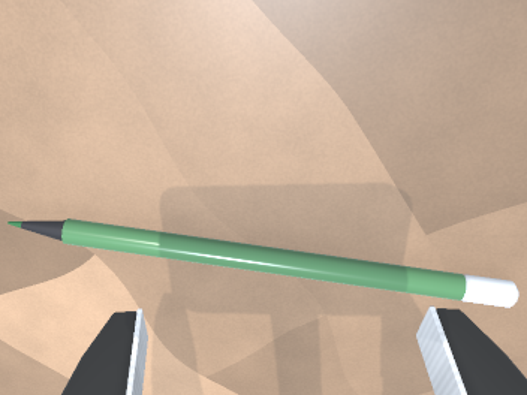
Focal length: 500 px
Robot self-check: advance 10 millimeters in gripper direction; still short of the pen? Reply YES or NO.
YES
